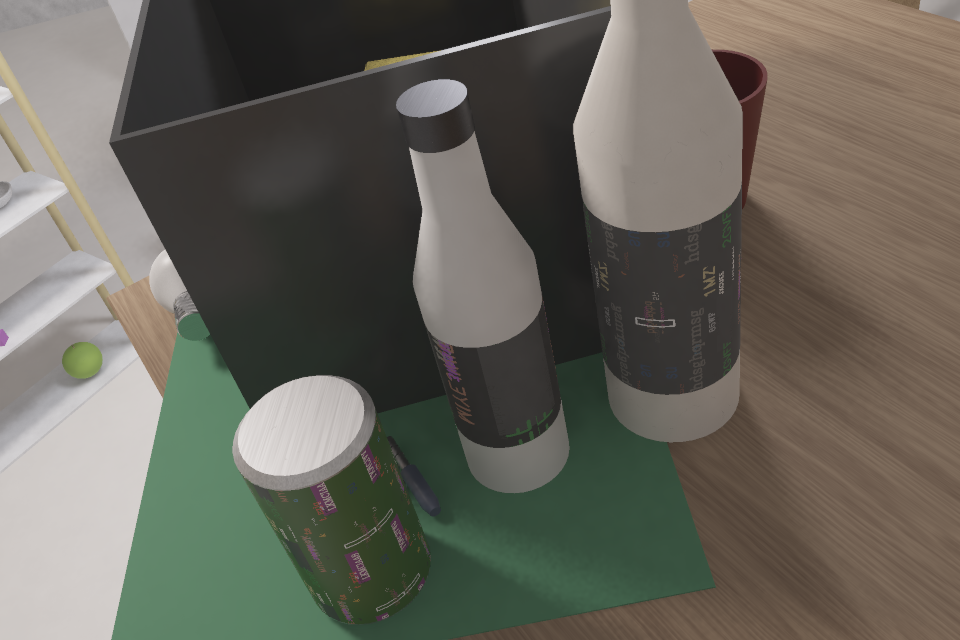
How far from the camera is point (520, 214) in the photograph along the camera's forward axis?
49.5cm

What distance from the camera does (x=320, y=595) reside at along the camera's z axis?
449mm

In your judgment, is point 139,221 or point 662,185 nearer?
point 662,185

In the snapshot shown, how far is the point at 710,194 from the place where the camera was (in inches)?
15.92

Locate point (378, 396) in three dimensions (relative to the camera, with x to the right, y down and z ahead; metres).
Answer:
(-0.063, 0.047, 0.562)

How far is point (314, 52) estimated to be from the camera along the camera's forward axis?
2.632 feet

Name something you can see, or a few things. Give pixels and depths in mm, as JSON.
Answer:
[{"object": "can", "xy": [334, 497], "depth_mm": 393}]

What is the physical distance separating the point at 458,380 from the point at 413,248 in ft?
0.28

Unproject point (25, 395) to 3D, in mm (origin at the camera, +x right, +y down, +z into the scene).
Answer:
(-1024, 170, 2053)

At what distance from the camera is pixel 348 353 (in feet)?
1.76

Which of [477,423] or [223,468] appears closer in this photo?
[477,423]

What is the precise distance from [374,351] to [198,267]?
0.375 ft

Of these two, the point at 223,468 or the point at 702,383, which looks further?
the point at 223,468

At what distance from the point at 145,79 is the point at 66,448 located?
1620mm

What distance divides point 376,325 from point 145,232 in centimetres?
214.1

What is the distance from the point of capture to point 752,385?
0.53m

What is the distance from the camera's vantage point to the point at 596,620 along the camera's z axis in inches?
17.48

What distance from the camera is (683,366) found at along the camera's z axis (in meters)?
0.47
